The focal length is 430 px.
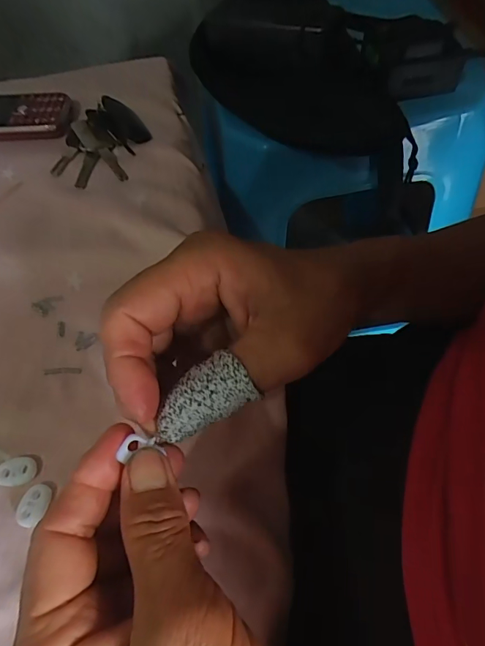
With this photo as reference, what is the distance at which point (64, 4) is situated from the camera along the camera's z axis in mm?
596

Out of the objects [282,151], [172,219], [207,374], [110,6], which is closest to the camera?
[207,374]

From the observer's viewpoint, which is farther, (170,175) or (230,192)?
(230,192)

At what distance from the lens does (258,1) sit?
41.6 cm

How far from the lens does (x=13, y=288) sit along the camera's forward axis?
32.0 cm

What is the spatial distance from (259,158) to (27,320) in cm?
25.4

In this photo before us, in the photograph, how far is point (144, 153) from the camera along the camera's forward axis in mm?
384

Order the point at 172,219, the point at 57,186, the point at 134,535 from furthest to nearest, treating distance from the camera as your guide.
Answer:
the point at 57,186 > the point at 172,219 > the point at 134,535

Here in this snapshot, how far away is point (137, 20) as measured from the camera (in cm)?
62.7

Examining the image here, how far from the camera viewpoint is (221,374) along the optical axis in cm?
16.9

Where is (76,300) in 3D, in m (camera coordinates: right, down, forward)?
(-0.119, -0.016, 0.311)

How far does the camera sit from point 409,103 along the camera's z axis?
1.395ft

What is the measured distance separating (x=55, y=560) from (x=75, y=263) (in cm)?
22.9

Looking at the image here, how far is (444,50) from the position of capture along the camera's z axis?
0.40 meters

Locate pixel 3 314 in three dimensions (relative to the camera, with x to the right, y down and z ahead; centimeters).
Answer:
(-17.1, -0.6, 31.1)

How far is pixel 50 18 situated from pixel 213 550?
701mm

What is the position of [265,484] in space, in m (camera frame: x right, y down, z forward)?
(0.013, 0.091, 0.244)

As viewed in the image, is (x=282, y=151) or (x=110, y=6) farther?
(x=110, y=6)

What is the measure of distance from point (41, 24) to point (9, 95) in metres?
0.28

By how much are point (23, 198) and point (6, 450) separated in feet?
0.69

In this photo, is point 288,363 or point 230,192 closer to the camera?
point 288,363

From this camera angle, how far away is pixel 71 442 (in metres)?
0.26

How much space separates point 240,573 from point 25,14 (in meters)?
0.72
